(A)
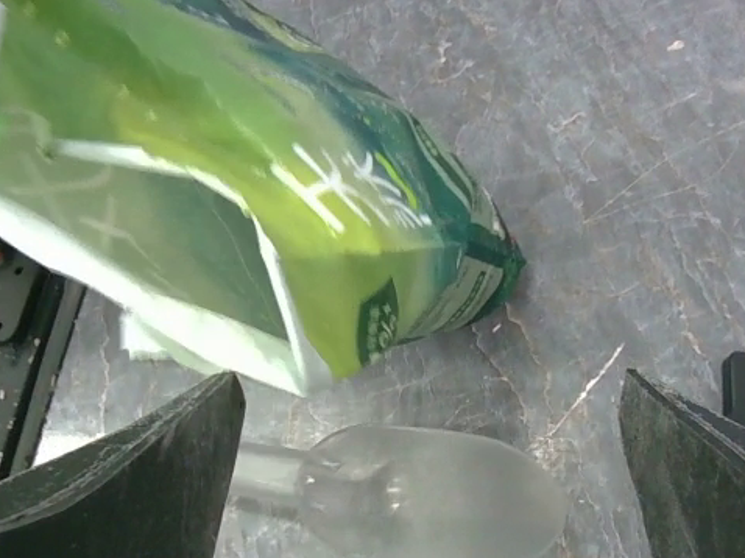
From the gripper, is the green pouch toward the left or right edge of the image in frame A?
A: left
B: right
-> A
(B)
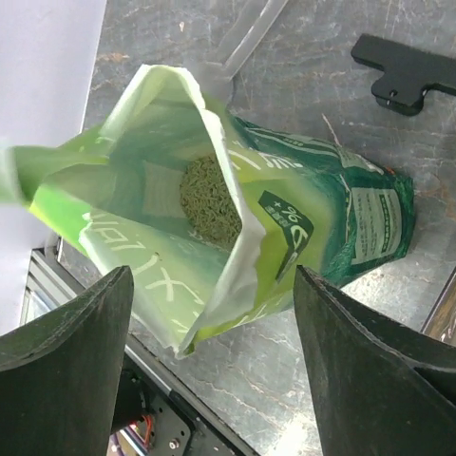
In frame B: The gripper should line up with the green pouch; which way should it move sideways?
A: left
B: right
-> B
